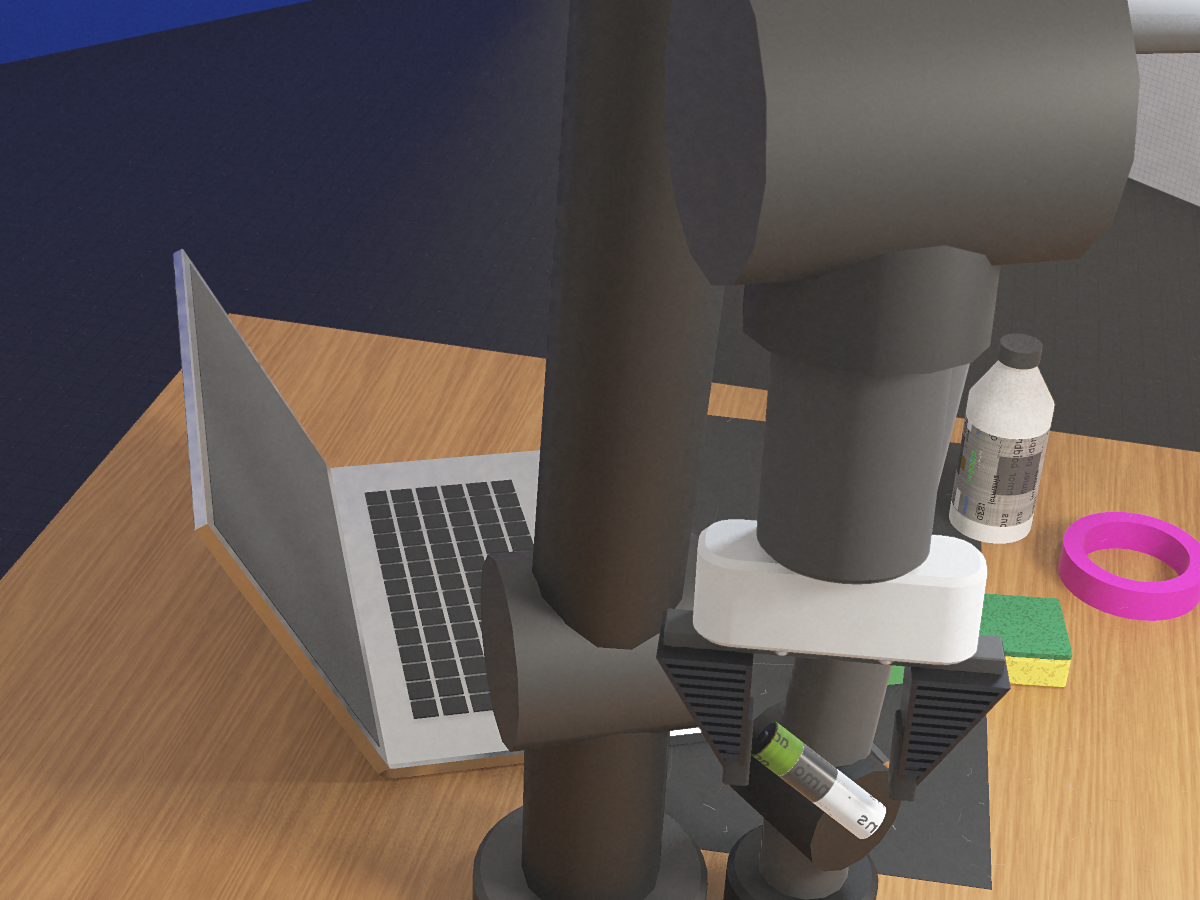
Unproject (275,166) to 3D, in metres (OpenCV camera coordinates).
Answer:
(-0.673, -0.588, 3.912)

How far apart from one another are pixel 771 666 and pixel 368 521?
0.317 m

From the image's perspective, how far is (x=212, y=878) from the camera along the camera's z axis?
1077 mm

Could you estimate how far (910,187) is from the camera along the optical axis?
1.684 ft

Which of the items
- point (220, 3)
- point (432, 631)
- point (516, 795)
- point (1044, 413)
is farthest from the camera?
point (220, 3)

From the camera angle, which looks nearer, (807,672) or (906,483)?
(906,483)

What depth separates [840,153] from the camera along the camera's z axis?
503 mm

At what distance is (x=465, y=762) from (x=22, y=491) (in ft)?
6.118

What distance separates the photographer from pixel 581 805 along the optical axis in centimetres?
97.4

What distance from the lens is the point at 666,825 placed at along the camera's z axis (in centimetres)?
107.8

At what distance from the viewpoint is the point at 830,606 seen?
604 millimetres

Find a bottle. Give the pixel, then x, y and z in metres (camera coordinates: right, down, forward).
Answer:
[1003,446], at (0.290, -0.003, 1.357)

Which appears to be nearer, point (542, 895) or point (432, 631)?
point (542, 895)

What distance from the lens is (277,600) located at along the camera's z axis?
108.7 cm

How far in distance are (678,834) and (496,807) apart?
0.125 metres

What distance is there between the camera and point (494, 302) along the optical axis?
343.0 cm

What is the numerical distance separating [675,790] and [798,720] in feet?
0.633

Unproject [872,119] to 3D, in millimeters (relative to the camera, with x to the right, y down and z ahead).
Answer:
(73, -88, 502)
